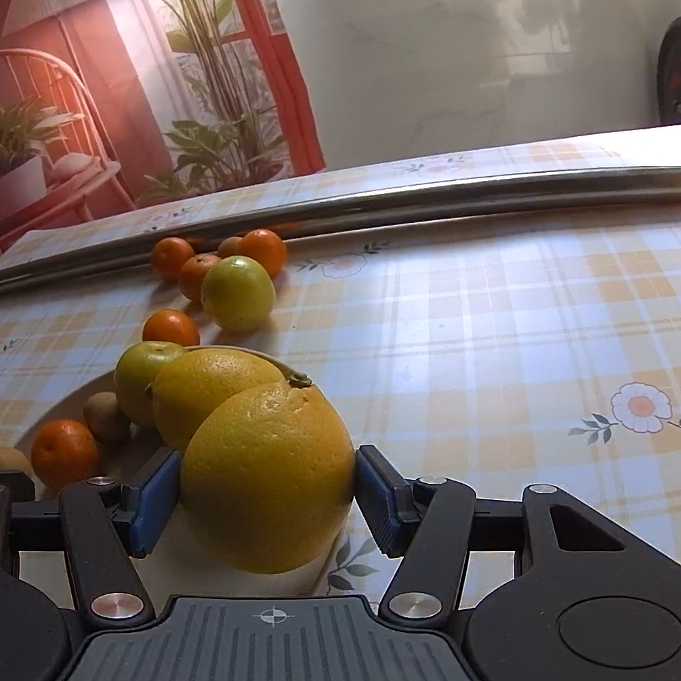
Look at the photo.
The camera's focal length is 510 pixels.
Prompt: Which is closer to where the photo was taken from, the green fruit at (236, 291) or the yellow lemon at (270, 465)?
Response: yellow lemon

Prompt: Jaw opening for the green fruit at (236, 291)? (Unit: meters)
Response: 0.05

Prompt: how wide the yellow lemon at (270, 465) is? (Unit: meters)
Response: 0.04

